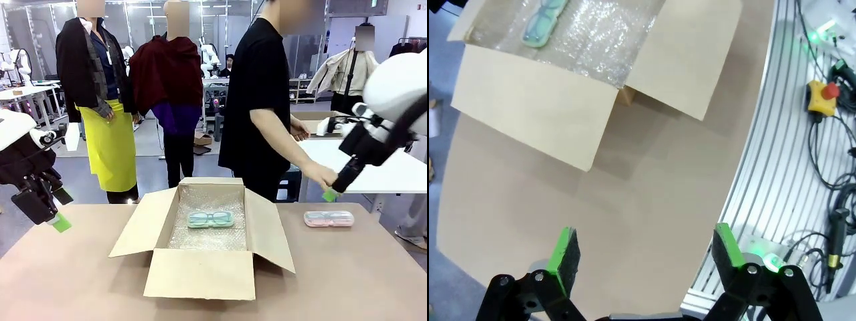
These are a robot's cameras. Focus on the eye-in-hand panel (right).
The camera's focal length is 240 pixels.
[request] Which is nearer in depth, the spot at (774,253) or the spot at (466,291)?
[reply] the spot at (774,253)
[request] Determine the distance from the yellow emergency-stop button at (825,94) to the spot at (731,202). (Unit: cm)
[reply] 37.1cm
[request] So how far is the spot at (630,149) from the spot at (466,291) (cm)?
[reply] 158.5cm
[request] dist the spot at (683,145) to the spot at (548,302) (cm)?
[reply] 35.8cm
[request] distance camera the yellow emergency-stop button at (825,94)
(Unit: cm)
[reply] 46.8cm
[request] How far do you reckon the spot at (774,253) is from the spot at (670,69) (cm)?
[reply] 47.3cm
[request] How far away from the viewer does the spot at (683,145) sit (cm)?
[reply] 41.0cm
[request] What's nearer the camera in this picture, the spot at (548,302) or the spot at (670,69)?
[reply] the spot at (548,302)
